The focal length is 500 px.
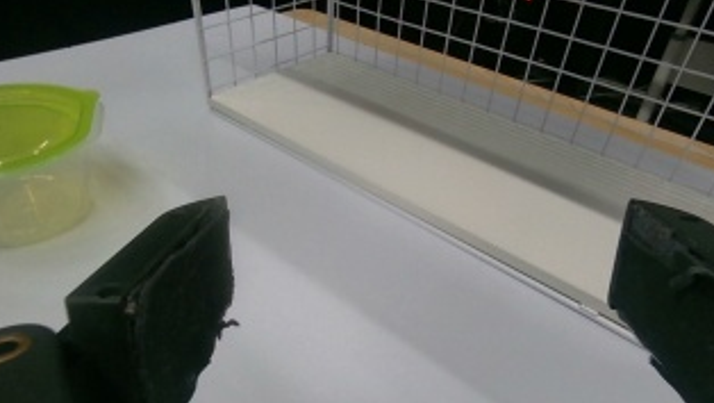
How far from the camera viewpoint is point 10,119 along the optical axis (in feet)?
0.94

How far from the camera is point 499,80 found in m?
0.49

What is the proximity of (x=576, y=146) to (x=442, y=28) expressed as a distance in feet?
0.78

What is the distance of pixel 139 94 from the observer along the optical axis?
453 mm

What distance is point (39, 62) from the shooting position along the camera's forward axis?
497mm

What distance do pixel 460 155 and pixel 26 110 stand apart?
0.927ft

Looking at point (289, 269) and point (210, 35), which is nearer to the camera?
point (289, 269)

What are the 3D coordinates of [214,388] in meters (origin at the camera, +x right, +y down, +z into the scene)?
(-0.065, 0.085, 0.227)

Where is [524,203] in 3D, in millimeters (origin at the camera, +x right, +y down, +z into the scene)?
(112, 2, 328)

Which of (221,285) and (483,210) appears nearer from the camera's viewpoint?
(221,285)

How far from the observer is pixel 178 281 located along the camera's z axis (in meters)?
0.08

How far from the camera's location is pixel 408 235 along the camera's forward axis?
31.7 cm

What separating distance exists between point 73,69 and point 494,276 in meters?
0.44

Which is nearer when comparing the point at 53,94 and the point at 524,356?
the point at 524,356

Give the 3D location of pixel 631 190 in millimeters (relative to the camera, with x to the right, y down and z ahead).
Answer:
(196, -8, 346)

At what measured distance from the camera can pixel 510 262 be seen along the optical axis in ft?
0.95

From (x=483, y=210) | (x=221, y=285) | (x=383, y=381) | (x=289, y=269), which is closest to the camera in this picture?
(x=221, y=285)

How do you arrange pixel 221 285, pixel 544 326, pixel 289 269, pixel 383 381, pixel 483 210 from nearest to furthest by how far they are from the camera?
pixel 221 285 < pixel 383 381 < pixel 544 326 < pixel 289 269 < pixel 483 210

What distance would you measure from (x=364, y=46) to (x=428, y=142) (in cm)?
20.8

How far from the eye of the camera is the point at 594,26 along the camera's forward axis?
1.416 feet

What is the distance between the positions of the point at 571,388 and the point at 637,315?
0.583ft

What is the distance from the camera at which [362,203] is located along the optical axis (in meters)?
0.34

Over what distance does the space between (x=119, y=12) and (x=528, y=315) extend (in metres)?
0.64
